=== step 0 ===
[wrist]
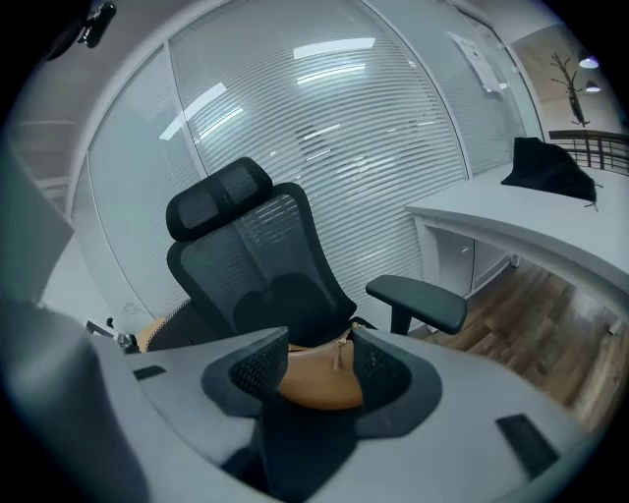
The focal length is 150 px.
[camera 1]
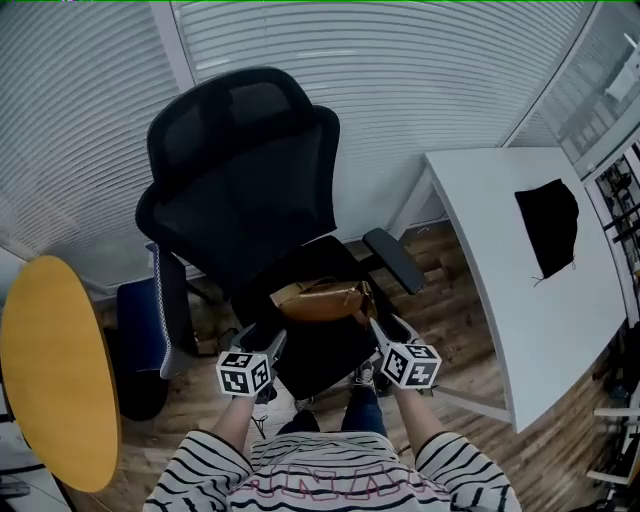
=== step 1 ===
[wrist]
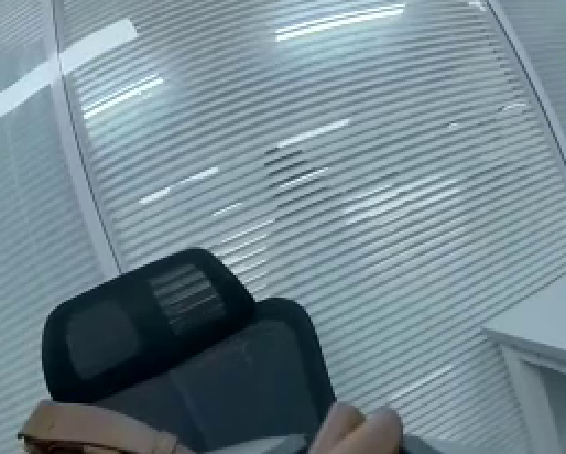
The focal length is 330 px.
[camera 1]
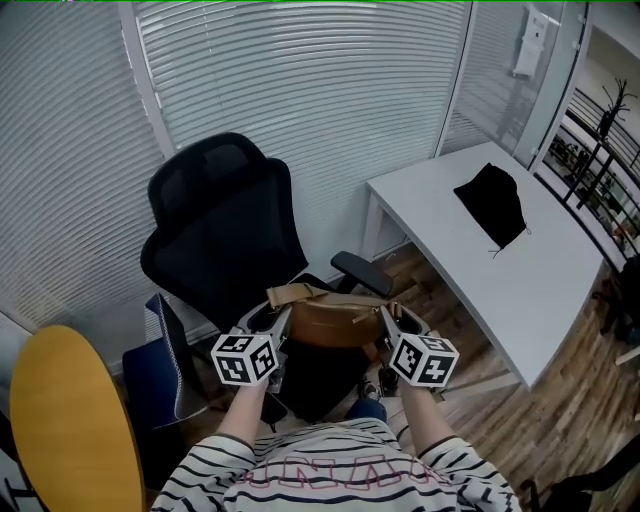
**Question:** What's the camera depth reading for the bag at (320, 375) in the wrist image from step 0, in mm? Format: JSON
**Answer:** {"estimate_mm": 231}

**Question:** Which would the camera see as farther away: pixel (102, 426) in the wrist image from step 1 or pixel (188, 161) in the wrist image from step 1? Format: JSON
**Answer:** {"estimate": "pixel (188, 161) in the wrist image from step 1"}

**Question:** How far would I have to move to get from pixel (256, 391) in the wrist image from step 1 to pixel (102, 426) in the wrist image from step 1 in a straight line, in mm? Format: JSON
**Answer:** {"estimate_mm": 384}

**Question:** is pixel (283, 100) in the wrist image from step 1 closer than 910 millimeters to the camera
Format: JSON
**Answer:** {"estimate": true}

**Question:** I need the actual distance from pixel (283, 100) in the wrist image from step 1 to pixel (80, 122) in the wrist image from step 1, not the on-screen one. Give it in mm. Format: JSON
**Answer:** {"estimate_mm": 437}

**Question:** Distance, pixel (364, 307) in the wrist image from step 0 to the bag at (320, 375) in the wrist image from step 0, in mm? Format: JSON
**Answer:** {"estimate_mm": 484}

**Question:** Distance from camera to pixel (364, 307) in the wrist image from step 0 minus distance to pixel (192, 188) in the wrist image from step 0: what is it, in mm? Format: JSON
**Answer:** {"estimate_mm": 276}

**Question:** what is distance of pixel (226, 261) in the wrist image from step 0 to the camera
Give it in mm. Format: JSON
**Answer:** {"estimate_mm": 439}

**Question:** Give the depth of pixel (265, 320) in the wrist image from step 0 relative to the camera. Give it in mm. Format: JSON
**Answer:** {"estimate_mm": 448}

